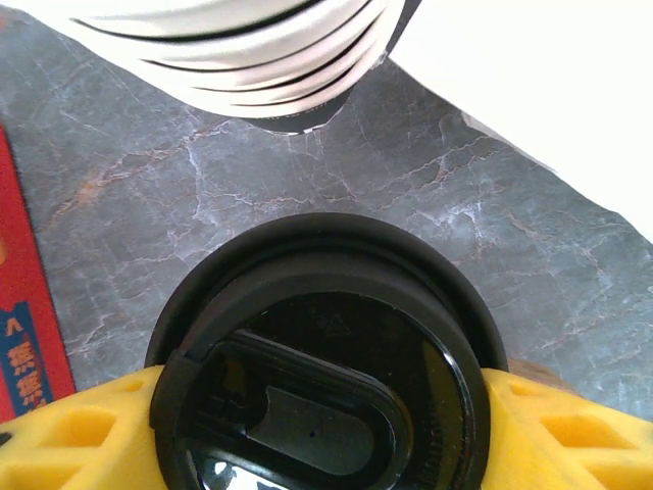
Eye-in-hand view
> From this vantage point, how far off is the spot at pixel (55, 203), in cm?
It's roughly 22.2 centimetres from the lens.
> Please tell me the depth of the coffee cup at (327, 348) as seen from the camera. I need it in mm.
About 81 millimetres from the camera.
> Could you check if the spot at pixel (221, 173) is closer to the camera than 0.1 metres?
no
